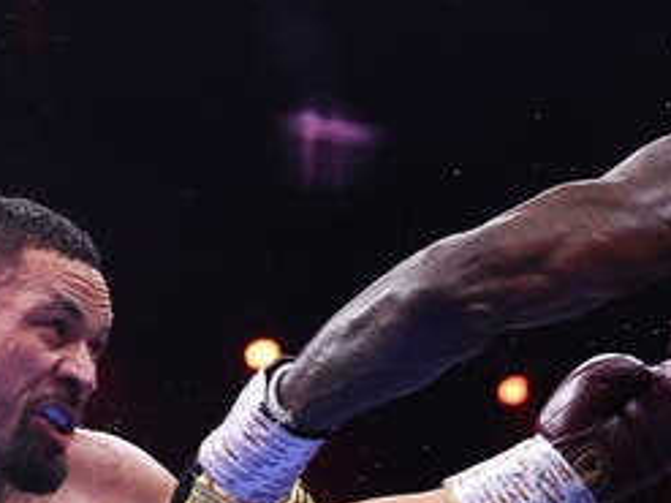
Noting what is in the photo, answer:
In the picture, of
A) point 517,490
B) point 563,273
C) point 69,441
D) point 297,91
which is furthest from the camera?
point 297,91

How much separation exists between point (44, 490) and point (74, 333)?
0.87 ft

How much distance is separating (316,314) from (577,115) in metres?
1.31

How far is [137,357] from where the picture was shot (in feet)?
23.3

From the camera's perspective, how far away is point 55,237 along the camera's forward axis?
10.4 feet

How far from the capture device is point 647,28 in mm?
6027

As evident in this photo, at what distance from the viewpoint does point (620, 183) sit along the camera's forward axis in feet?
5.43

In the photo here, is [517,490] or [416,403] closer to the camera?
[517,490]

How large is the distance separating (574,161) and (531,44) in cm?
57

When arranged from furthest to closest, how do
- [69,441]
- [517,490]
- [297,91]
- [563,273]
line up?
1. [297,91]
2. [69,441]
3. [517,490]
4. [563,273]

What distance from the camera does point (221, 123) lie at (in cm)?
664

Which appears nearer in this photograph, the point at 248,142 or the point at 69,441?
the point at 69,441

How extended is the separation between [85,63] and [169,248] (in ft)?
2.98

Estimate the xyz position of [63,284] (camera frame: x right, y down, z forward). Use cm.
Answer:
(-43, 5, 309)

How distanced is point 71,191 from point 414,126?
1.20 metres

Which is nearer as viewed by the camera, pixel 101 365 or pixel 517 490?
pixel 517 490

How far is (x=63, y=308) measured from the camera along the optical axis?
10.0 ft

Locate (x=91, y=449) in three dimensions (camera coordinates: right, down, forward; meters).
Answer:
(-0.38, 0.31, 3.06)

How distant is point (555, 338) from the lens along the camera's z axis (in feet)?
23.8

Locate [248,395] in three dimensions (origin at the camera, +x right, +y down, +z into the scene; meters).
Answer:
(-0.08, 0.13, 1.79)

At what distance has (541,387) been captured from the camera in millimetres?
7362

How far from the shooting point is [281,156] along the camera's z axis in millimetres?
6778

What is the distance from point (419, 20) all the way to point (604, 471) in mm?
3913
